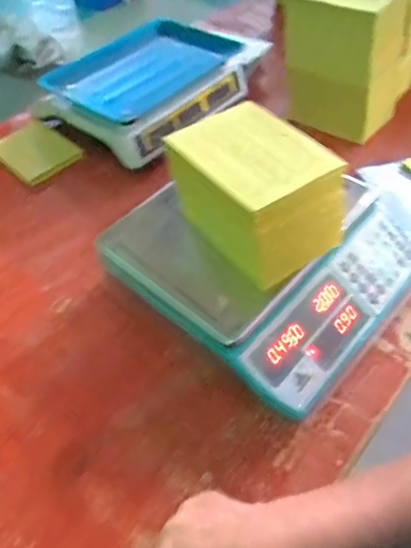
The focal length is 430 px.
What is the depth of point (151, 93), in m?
0.768
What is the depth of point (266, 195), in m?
0.433
